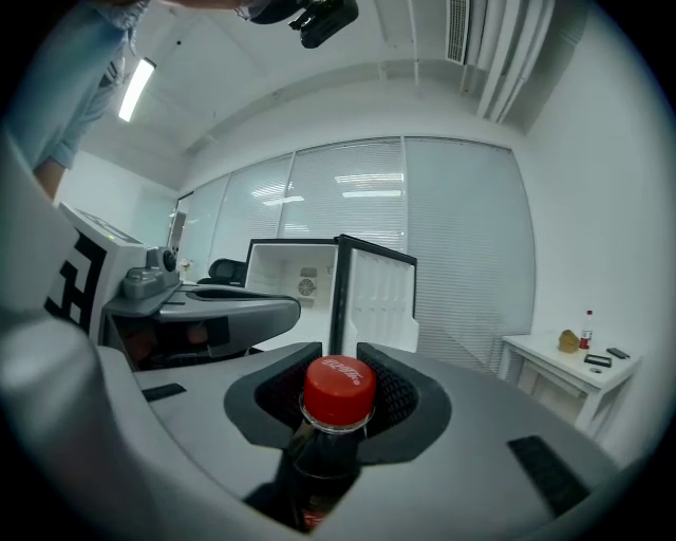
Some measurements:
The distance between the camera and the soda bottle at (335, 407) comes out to 5.9 cm.
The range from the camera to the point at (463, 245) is 95.1 cm.
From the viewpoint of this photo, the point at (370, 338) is 53.0 cm away.
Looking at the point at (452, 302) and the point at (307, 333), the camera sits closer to the point at (307, 333).
